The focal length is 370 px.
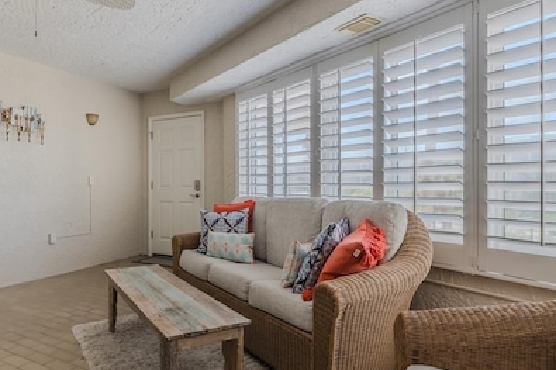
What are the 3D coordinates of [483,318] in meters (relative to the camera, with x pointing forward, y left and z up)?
(1.36, -0.66, -0.44)

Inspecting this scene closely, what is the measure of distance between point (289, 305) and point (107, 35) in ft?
9.23

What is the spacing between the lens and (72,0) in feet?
8.10

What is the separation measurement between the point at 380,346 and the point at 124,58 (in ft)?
11.6

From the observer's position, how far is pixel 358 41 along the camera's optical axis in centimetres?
291

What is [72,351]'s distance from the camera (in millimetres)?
2189

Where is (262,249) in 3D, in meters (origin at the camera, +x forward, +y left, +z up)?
(3.09, 0.16, -0.54)

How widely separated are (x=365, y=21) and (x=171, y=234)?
376 centimetres

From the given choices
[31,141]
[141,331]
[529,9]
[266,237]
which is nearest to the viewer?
[529,9]

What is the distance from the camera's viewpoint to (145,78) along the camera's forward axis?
4435 mm

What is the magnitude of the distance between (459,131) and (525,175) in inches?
15.8

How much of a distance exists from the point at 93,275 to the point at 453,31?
4.14 m

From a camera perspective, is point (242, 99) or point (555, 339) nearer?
point (555, 339)

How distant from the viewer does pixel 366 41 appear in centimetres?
287

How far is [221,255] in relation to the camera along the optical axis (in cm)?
295

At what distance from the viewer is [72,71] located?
405 cm

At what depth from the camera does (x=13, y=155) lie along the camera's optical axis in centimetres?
351

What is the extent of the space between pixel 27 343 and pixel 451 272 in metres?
2.79

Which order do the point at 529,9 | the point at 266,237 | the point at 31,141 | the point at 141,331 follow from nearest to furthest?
the point at 529,9, the point at 141,331, the point at 266,237, the point at 31,141

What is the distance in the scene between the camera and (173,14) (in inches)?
110

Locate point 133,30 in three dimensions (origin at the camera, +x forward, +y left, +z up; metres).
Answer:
(3.02, 1.28, 1.36)

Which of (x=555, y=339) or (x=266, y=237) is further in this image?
(x=266, y=237)

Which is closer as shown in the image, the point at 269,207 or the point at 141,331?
the point at 141,331
